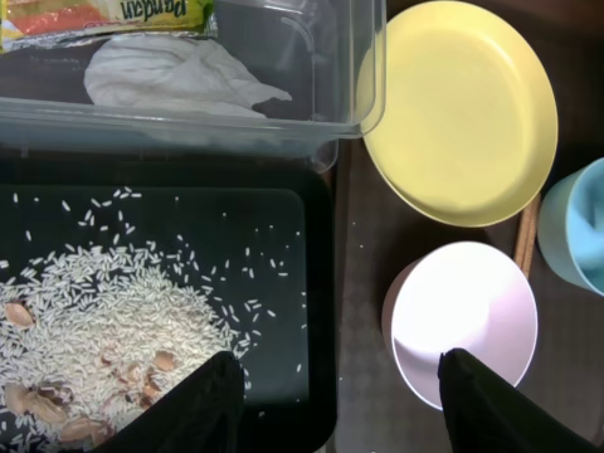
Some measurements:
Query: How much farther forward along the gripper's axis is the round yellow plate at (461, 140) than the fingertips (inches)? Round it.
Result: Approx. 11 inches.
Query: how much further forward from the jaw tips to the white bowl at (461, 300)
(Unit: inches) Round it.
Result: 8 inches or so.
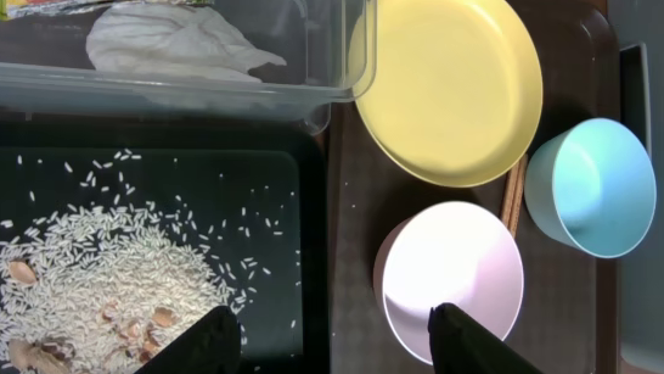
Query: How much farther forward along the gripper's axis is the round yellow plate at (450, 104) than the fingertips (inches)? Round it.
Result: Approx. 11 inches.
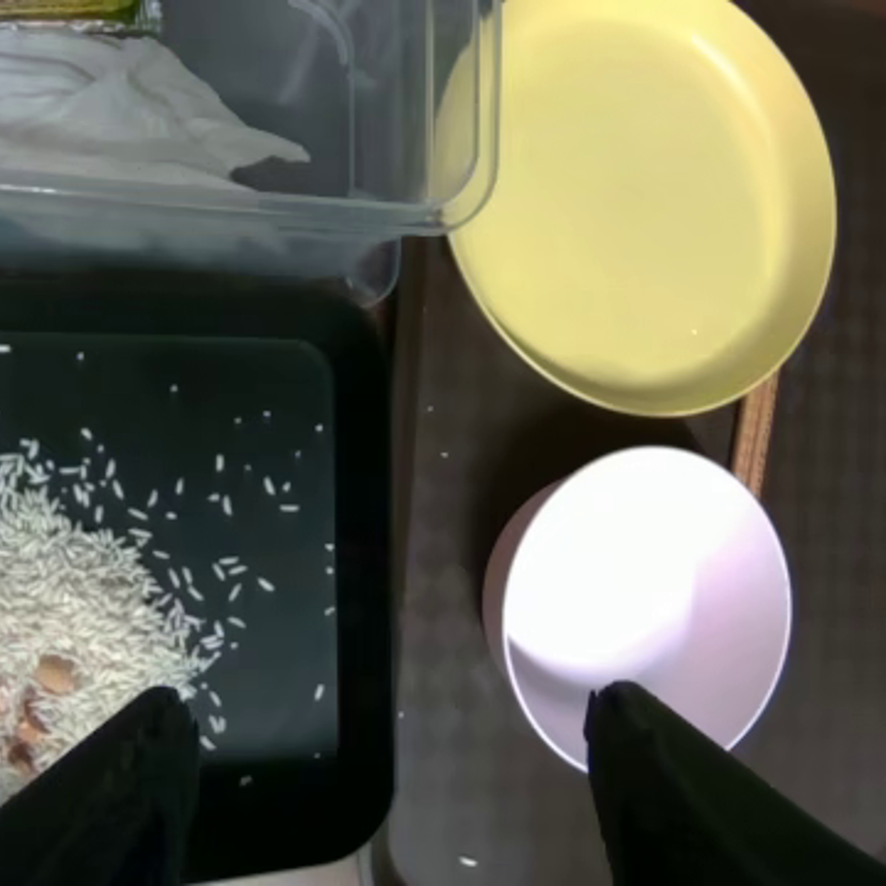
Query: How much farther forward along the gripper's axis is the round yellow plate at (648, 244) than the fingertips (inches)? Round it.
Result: Approx. 11 inches.
